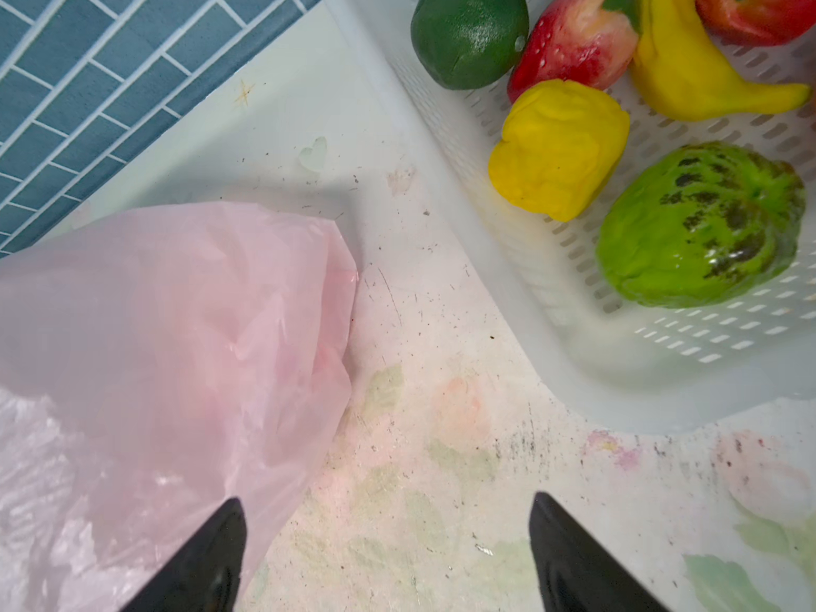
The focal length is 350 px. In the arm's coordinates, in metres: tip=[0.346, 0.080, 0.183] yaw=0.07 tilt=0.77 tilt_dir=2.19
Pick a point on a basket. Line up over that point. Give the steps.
Basket: at (769, 335)
Going straight down, the gripper lands at: (490, 424)
Offset right in the picture ≈ 0.114 m
Offset up in the picture ≈ 0.046 m
Picture right, in the arm's axes = (cos(yaw), sin(yaw)) = (cos(0.07), sin(0.07)) = (0.998, 0.070)
Picture up, in the arm's axes = (-sin(yaw), cos(yaw)) = (-0.070, 0.998)
Move = offset right · picture right + offset up · picture up = 0.114 · (0.998, 0.070) + 0.046 · (-0.070, 0.998) = (0.111, 0.054) m
Goal = tip + move = (0.346, 0.080) + (0.111, 0.054) = (0.457, 0.134) m
Length of the move = √(0.111² + 0.054²) = 0.123 m
Lined up before moving (within 0.02 m)? 0.123 ≥ 0.02, so no
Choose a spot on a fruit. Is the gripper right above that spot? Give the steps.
Fruit: at (560, 147)
Going straight down, the gripper lands at: (490, 424)
Offset right in the picture ≈ 0.054 m
Offset up in the picture ≈ 0.141 m
Picture right, in the arm's axes = (cos(yaw), sin(yaw)) = (cos(0.07), sin(0.07)) = (0.998, 0.070)
Picture up, in the arm's axes = (-sin(yaw), cos(yaw)) = (-0.070, 0.998)
Move = offset right · picture right + offset up · picture up = 0.054 · (0.998, 0.070) + 0.141 · (-0.070, 0.998) = (0.044, 0.144) m
Goal = tip + move = (0.346, 0.080) + (0.044, 0.144) = (0.390, 0.224) m
Length of the move = √(0.044² + 0.144²) = 0.151 m
Lined up (within 0.02 m)? 0.151 ≥ 0.02, so no
